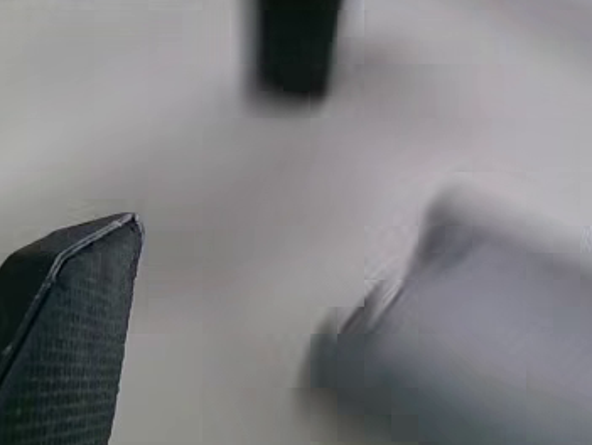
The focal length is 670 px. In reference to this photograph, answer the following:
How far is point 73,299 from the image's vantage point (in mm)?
74

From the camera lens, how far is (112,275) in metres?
0.089

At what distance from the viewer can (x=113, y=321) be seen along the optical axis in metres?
0.089

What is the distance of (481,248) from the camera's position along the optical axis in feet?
0.912

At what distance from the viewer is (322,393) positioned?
23.6 cm

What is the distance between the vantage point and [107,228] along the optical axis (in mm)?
89

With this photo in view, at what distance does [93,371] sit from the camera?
8.0 cm
